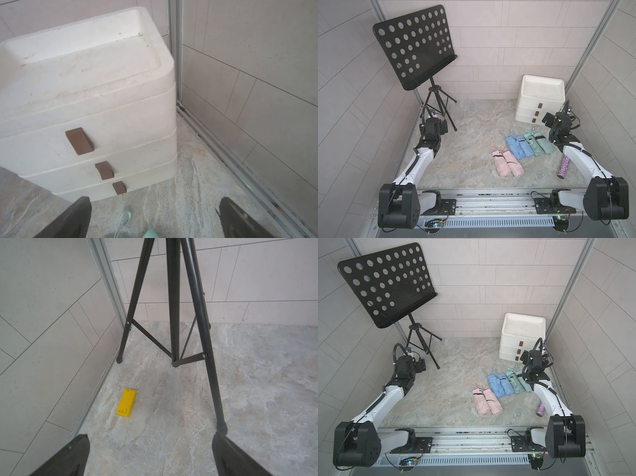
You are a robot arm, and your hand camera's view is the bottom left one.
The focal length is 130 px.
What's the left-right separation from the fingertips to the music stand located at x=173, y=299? 3.9 cm to the right
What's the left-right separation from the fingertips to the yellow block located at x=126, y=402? 5.9 cm to the left
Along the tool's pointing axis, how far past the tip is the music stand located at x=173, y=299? 19.4 cm
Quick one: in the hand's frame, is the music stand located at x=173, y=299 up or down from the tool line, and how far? 7.5 cm up
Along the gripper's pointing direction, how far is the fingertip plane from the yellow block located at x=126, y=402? 18.1 cm
